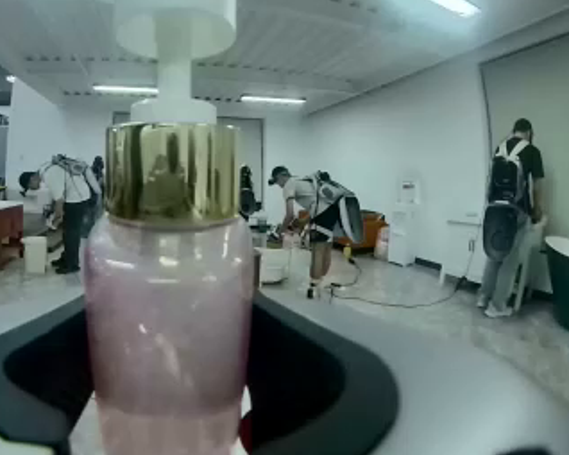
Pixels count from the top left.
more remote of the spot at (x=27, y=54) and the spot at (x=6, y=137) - the spot at (x=6, y=137)
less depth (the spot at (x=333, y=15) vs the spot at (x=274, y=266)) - the spot at (x=333, y=15)
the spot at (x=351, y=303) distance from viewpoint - 2.9 metres
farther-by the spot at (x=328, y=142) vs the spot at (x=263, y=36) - 2.9 metres
